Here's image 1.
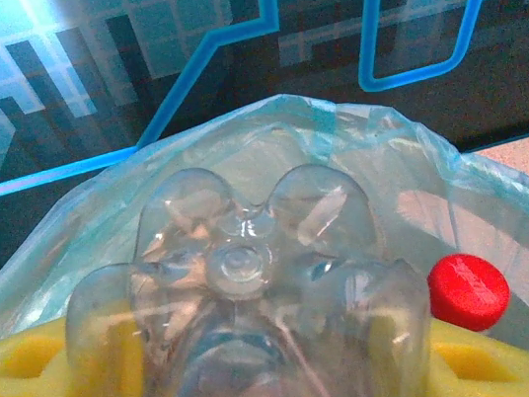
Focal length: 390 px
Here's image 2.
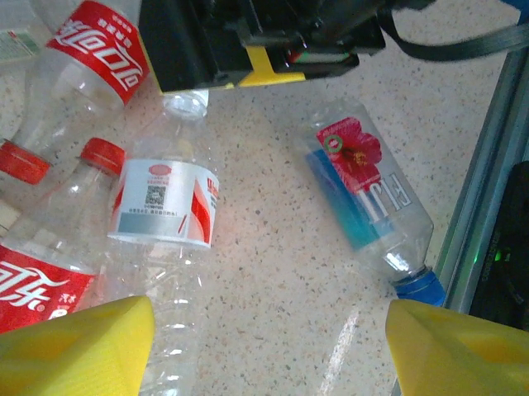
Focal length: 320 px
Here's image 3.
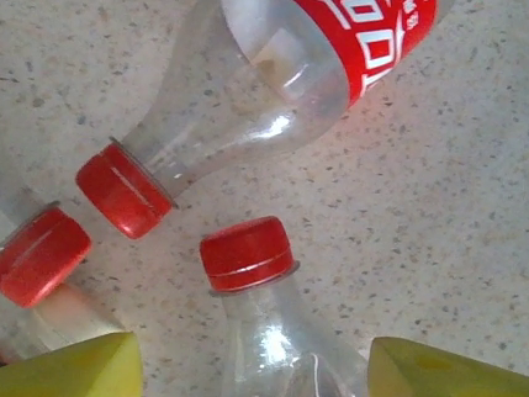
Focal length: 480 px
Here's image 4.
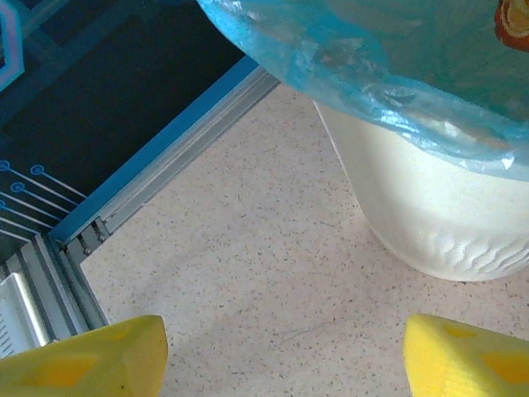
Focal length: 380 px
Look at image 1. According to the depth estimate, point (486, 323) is 15.1 cm from the camera.
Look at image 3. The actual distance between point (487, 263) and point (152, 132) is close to 16.2 cm.
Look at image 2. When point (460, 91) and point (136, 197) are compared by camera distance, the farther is point (460, 91).
